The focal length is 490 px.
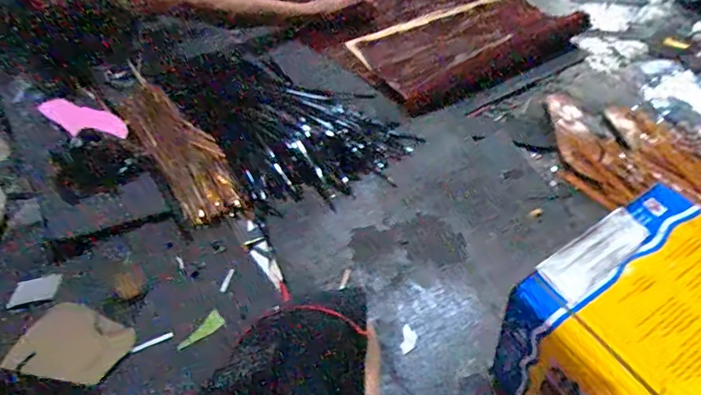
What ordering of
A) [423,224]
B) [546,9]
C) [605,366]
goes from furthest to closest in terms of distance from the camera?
[546,9], [423,224], [605,366]

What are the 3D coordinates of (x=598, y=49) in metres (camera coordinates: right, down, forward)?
(0.614, -0.367, 1.205)

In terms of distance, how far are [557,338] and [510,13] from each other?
104.8cm

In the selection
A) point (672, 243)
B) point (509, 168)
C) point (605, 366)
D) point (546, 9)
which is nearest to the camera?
point (605, 366)

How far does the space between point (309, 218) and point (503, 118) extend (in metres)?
0.48

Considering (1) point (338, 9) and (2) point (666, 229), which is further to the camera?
(1) point (338, 9)

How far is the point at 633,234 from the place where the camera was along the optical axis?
51.9cm

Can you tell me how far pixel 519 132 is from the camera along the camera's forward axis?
1.02 meters

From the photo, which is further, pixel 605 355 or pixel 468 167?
pixel 468 167

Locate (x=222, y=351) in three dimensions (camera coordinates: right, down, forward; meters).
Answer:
(-0.146, 0.175, 0.556)

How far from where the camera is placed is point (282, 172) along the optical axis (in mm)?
1014

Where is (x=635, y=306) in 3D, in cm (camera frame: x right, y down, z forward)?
(27.7, 10.6, 47.4)

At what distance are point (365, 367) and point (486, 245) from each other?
351 millimetres

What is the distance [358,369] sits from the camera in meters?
0.55

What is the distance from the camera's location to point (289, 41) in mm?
1136

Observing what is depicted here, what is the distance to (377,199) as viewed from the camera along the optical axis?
921 millimetres

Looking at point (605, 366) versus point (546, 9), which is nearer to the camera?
point (605, 366)

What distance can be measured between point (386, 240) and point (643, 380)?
48.1 centimetres

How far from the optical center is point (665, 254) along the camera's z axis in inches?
19.83

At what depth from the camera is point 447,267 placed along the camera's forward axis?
796 mm

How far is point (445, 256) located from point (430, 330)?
0.14 m

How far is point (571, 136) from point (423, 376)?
58.7 cm

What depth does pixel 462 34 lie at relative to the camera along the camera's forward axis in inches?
48.97
